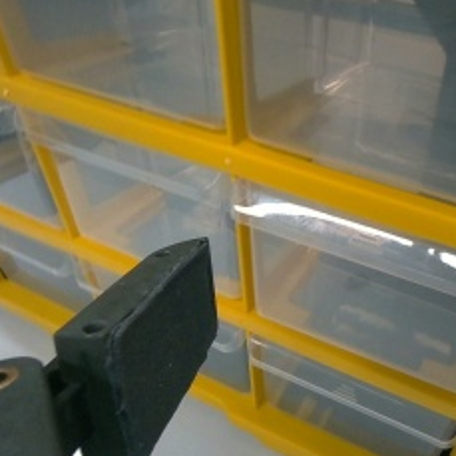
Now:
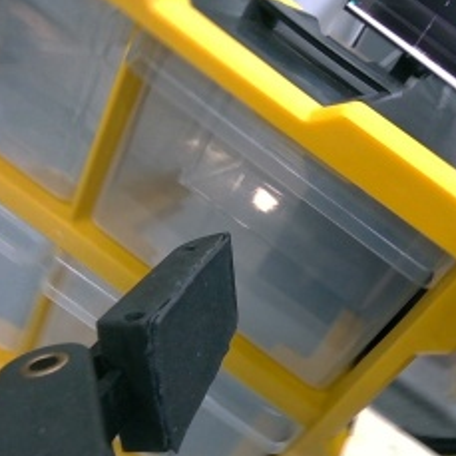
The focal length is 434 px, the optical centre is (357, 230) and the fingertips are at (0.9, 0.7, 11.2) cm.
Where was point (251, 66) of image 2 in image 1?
out of view
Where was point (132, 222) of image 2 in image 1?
[288, 130]
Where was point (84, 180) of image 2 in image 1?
[227, 104]
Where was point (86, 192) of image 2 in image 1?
[233, 115]
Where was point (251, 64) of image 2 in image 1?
out of view
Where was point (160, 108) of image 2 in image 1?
out of view
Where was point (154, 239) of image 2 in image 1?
[317, 142]
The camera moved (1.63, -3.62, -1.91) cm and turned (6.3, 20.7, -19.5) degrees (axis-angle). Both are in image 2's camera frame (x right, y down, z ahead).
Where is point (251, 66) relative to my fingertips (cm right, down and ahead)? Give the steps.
In image 1: out of view, so can't triangulate
Estimated depth ≈ 12.4 cm
Right of the camera = (x - centre x) × depth / focal length = (251 - 357) × 12.4 / 434 = -3.0 cm
Down from the camera = (y - centre y) × depth / focal length = (66 - 230) × 12.4 / 434 = -4.7 cm
Offset = (right, down, depth) - fingertips = (-3.0, -4.7, 12.4) - (0.9, 0.7, 11.2) = (-3.9, -5.4, 1.2) cm
Is that point where the fingertips would close? no
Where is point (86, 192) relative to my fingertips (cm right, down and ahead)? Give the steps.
In image 1: (233, 115)
Lens distortion: small
With the camera's turn undone = (233, 115) rotated by (-6.3, -20.7, 19.5) degrees = (94, 81)
Parallax in y = 81 - 192 = -111 px
Pixels from centre = 81 - 230 = -149 px
Depth = (focal length × move down - pixels from centre × move ahead) / parallax = (434 × (-3.62) - (-149) × (-1.91)) / (-111) = (-1571.08 - 284.59) / (-111) = -1855.67 / (-111) = 16.7 cm
Right of the camera = (x - centre x) × depth / focal length = (86 - 357) × 16.7 / 434 = -10.4 cm
Down from the camera = (y - centre y) × depth / focal length = (192 - 230) × 16.7 / 434 = -1.5 cm
Offset = (right, down, depth) - fingertips = (-10.4, -1.5, 16.7) - (0.9, 0.7, 11.2) = (-11.3, -2.2, 5.5) cm
Is that point where the fingertips would close? no
